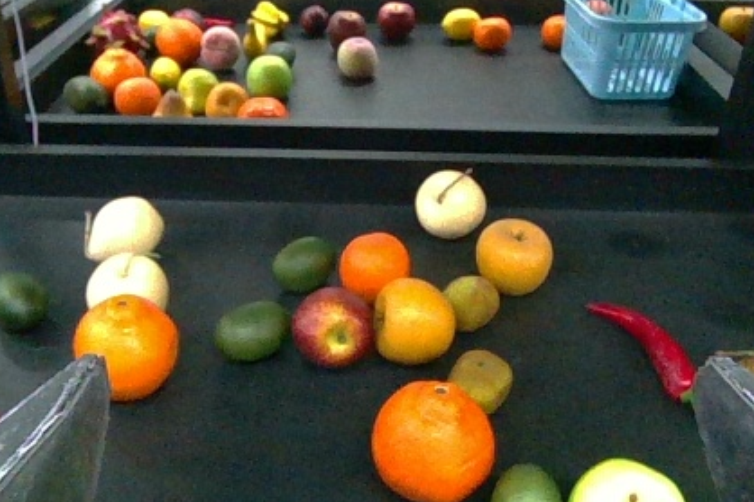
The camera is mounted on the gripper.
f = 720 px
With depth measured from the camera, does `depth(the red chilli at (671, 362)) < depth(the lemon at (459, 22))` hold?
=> yes
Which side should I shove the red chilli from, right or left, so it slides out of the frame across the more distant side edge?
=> right
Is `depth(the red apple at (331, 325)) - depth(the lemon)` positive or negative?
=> negative
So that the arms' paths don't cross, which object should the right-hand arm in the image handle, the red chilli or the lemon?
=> the red chilli
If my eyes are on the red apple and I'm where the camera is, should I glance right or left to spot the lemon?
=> right
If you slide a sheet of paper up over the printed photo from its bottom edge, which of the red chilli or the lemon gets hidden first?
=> the red chilli
